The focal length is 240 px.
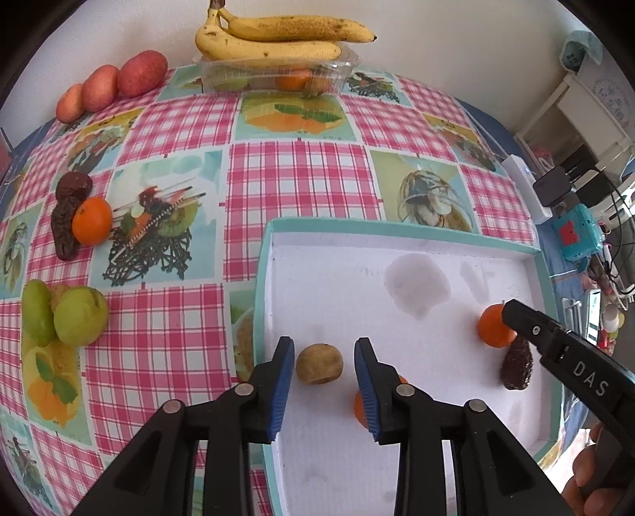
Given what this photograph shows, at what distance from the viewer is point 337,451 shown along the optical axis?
0.127m

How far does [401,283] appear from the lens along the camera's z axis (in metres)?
0.173

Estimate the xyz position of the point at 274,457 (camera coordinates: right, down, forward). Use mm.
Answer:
(-27, 102, 110)

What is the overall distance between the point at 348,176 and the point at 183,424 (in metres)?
0.202

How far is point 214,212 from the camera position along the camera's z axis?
0.164m

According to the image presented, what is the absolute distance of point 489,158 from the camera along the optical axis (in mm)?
265

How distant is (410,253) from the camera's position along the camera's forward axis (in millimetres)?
183

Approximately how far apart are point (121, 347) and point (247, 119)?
8.89 inches

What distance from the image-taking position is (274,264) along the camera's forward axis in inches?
6.22

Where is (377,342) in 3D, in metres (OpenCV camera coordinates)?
(0.037, 0.042, 0.155)

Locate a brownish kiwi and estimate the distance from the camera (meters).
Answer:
(320, 363), 0.124 meters

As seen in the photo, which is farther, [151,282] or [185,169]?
[185,169]

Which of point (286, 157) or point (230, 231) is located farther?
point (286, 157)

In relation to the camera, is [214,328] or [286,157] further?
[286,157]

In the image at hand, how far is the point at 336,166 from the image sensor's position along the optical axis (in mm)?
194

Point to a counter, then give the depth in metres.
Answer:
(302, 179), 0.185 metres

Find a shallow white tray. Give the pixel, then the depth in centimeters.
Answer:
(397, 230), 16.0 centimeters

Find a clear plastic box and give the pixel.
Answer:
(274,74)

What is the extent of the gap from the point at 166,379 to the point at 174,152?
18.7 centimetres

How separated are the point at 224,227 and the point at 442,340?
18.1cm

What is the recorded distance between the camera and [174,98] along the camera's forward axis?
0.657ft
